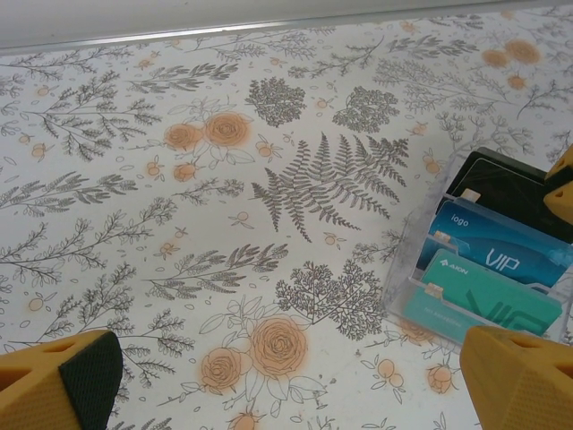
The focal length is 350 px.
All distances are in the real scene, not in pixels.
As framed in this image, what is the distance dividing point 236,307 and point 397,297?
0.403 feet

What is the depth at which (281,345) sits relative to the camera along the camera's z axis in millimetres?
250

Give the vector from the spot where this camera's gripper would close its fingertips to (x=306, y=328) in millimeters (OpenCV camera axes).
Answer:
(15, 47, 163)

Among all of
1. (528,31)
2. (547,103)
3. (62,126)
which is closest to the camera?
(62,126)

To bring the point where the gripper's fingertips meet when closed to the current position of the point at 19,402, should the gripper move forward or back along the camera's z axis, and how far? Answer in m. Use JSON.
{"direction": "back", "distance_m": 0.032}

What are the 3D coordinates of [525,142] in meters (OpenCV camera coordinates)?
(0.244, -0.072, 0.350)

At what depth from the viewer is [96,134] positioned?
31.3cm

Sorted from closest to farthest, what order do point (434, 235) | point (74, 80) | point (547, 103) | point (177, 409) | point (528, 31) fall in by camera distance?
point (177, 409) → point (434, 235) → point (74, 80) → point (547, 103) → point (528, 31)

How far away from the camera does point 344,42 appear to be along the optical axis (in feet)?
1.285

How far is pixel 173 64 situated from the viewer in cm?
35.7

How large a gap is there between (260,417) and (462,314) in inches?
6.07

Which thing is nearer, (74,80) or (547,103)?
(74,80)

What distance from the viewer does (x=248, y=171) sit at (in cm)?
30.9

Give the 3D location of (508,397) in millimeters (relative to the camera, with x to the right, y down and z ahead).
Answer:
(48, 39, 75)

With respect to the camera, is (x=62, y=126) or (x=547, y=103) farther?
(x=547, y=103)

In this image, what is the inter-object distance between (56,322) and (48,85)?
0.228 meters

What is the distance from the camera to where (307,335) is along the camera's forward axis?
0.834 feet

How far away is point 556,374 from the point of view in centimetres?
6.5

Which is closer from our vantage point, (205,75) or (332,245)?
(332,245)

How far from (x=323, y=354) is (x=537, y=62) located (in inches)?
16.28

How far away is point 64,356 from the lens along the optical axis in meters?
0.076

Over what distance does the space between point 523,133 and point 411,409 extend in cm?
29.2

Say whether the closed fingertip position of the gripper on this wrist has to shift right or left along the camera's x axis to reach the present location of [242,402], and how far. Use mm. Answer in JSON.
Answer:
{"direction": "left", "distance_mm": 29}

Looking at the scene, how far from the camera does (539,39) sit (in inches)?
16.61

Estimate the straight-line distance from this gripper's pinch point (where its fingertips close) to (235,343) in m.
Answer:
0.168

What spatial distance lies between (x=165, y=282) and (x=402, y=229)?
7.71 inches

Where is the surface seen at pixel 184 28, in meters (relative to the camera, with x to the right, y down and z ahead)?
(-0.110, -0.210, 0.393)
